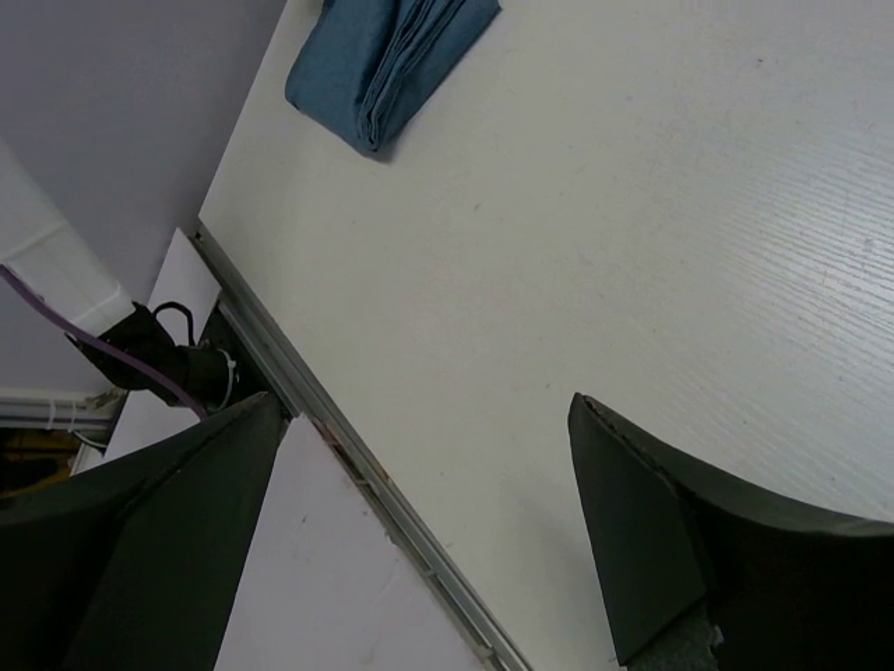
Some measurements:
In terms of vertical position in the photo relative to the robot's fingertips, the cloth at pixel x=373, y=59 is further up.
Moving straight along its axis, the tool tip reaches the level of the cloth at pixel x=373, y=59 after 39.0 cm.
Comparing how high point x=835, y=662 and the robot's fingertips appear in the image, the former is lower.
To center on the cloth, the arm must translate left.
